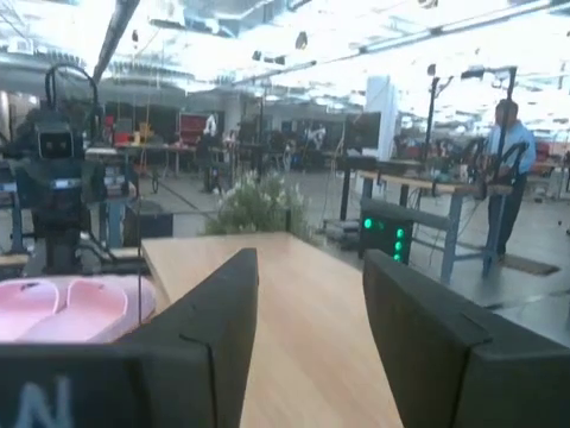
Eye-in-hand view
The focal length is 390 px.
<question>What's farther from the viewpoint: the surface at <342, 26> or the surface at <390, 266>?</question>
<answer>the surface at <342, 26></answer>
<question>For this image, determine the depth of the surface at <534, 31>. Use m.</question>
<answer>about 4.15 m</answer>
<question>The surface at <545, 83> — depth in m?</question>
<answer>about 4.27 m</answer>
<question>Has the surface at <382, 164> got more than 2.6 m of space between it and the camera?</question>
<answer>yes</answer>
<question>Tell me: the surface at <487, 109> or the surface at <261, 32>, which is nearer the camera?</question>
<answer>the surface at <487, 109></answer>
